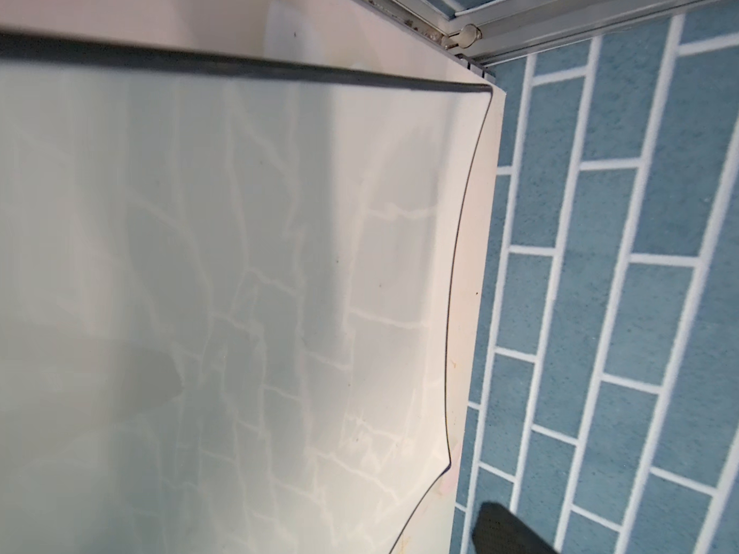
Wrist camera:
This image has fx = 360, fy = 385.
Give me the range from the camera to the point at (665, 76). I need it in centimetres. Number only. 29.6
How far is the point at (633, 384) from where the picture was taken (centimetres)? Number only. 32.3
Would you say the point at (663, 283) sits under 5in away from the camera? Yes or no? no
